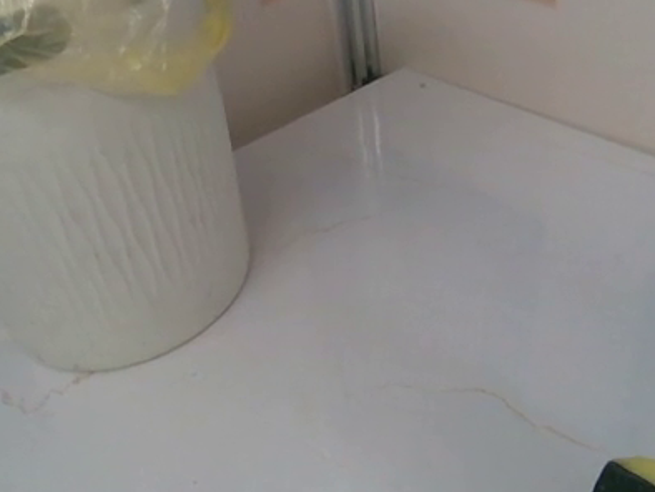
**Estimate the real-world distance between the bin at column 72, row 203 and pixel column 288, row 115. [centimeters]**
48.9

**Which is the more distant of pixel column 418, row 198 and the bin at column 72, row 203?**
pixel column 418, row 198

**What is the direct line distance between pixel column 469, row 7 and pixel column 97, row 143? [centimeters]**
46.9

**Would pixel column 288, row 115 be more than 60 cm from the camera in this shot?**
Yes.

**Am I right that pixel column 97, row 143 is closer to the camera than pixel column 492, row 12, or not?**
Yes.

